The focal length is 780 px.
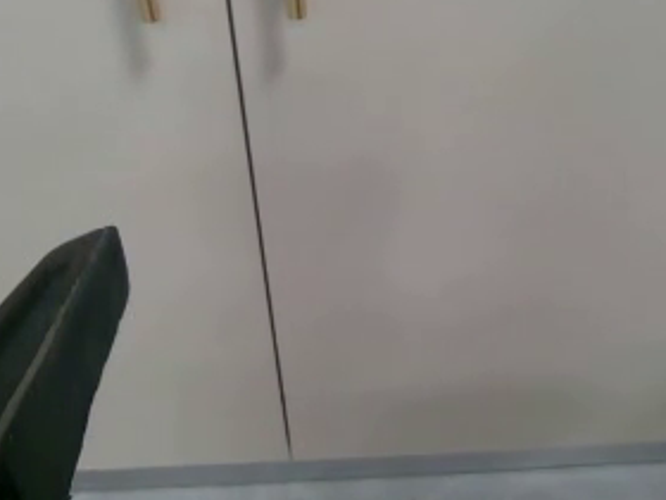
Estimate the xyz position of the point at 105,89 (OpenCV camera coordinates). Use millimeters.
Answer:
(-138, -97, 480)

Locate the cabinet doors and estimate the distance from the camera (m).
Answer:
(248,134), 0.501 m

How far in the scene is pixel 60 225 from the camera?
543 millimetres

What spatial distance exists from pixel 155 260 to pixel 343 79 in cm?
19.4

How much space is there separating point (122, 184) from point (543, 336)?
35.1 cm

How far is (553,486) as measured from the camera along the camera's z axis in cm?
80.3

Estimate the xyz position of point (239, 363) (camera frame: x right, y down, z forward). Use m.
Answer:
(-0.077, 0.094, 0.636)

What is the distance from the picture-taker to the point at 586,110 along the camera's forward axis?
0.497 m

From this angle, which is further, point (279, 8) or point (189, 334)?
point (189, 334)

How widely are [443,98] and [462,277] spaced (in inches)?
6.02

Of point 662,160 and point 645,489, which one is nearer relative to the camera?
point 662,160

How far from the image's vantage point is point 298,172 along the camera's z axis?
52.0 cm

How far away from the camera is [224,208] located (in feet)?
1.761

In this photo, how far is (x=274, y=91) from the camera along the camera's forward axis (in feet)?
1.585

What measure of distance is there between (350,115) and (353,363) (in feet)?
0.764

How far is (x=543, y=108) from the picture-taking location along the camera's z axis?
49.6 centimetres

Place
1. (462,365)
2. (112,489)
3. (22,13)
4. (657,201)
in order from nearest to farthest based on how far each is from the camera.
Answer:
(22,13) → (657,201) → (462,365) → (112,489)

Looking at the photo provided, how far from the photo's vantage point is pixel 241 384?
65.1 cm
